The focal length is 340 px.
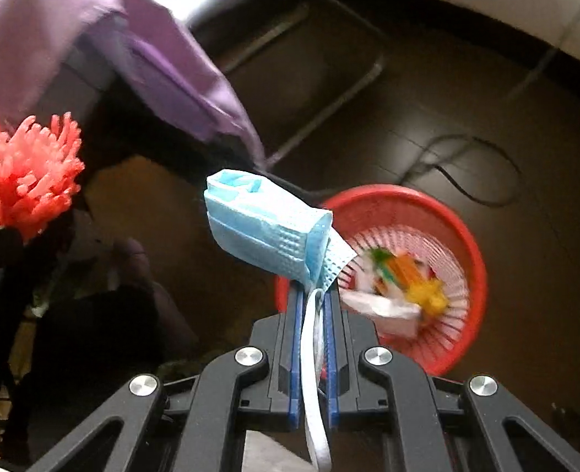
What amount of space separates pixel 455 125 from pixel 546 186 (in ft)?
0.914

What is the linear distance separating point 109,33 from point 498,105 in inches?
34.83

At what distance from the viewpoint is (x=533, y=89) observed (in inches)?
26.73

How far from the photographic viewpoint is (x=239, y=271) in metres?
0.884

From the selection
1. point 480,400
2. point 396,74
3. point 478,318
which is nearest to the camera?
point 480,400

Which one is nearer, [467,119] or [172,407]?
[172,407]

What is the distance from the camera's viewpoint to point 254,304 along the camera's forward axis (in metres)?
0.845

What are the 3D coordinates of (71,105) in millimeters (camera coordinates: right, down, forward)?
(-163, -90, 199)

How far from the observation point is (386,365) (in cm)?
7.7

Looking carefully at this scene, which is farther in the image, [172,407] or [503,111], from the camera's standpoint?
[503,111]

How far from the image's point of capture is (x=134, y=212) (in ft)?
3.618

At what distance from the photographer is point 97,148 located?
268 mm

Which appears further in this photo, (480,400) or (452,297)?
(452,297)

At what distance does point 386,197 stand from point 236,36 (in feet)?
1.364

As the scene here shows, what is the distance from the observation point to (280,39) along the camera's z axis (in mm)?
1054

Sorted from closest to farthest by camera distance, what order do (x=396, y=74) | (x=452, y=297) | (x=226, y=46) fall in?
1. (x=452, y=297)
2. (x=226, y=46)
3. (x=396, y=74)

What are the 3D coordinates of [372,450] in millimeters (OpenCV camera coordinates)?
(173, 488, 637)

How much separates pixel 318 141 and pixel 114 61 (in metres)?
0.739

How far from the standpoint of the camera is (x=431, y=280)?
0.428m

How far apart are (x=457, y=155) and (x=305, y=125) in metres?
0.421

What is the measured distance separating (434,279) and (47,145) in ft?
1.464

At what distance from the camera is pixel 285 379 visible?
0.080 metres

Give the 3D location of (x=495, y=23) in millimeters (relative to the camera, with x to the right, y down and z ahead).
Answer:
(538, -550, 643)
